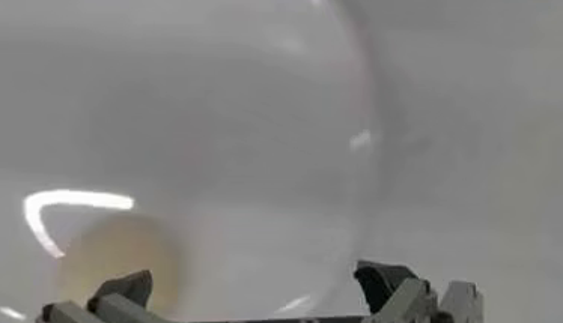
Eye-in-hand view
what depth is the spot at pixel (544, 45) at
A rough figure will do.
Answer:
Roughly 41 centimeters from the viewpoint.
